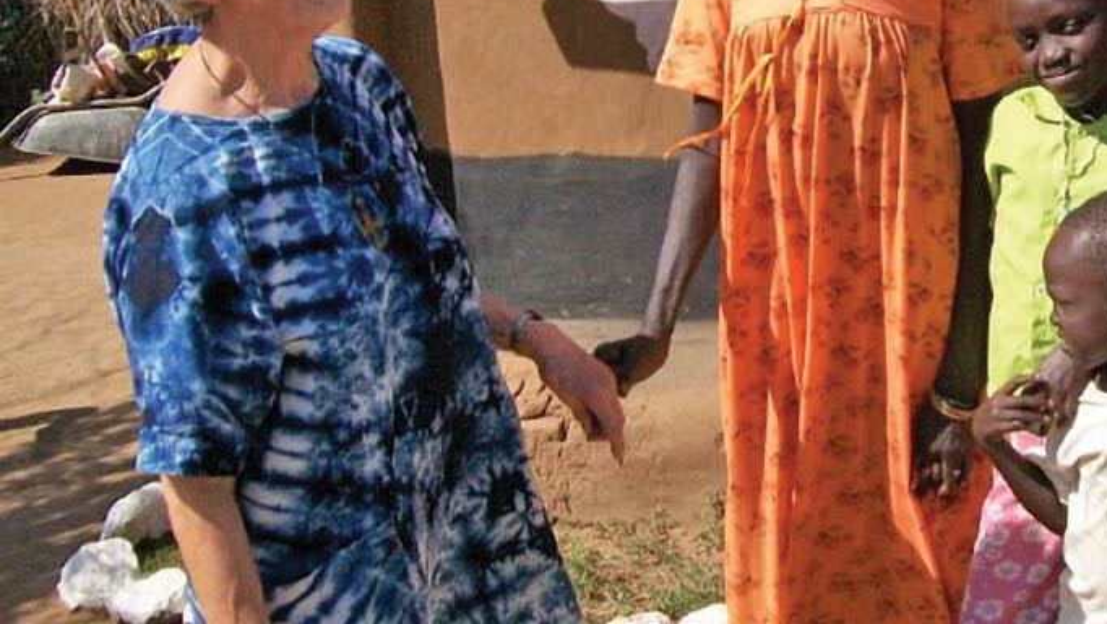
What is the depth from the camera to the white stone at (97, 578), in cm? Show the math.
Edge pixels: (59, 574), (138, 574)
True span parallel to the image plane ≈ 20.6 cm
Span in the image = 138 − 59 = 79 px
Focal length ≈ 1700 px
Distance from the camera = focal length × true span / span in the image = 1700 × 20.6 / 79 = 443.3 cm
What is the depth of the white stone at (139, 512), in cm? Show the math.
Edge pixels: (101, 530), (170, 530)
True span parallel to the image plane ≈ 19.2 cm
Span in the image = 170 − 101 = 69 px
Distance from the camera = focal length × true span / span in the image = 1700 × 19.2 / 69 = 473.0 cm
